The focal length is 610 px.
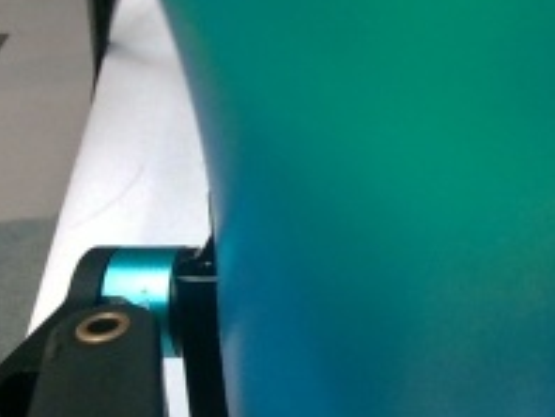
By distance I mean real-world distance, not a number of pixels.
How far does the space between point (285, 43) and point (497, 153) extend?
0.02 m

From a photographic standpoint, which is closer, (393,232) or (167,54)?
(393,232)

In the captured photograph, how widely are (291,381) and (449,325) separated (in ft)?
0.07

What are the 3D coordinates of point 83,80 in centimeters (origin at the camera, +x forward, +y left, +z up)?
(151.6, 46.1, 31.0)

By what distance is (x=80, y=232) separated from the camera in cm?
26.8

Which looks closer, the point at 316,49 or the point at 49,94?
the point at 316,49

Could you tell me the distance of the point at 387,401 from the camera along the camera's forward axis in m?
0.06

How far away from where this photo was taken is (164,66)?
35.3 centimetres

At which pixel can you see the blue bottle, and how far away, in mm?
(483, 190), 49 mm

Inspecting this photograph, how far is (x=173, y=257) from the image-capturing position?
0.290 feet

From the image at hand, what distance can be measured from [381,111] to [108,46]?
0.35 m

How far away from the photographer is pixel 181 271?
0.09 m

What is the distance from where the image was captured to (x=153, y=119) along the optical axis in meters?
0.32

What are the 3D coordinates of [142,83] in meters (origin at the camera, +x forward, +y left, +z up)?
(0.342, 0.073, 0.069)

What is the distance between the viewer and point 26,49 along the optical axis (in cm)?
163.3

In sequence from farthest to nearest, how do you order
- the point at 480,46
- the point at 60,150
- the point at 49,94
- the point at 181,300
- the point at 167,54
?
the point at 49,94, the point at 60,150, the point at 167,54, the point at 181,300, the point at 480,46

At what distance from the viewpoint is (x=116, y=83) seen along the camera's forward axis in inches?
13.54
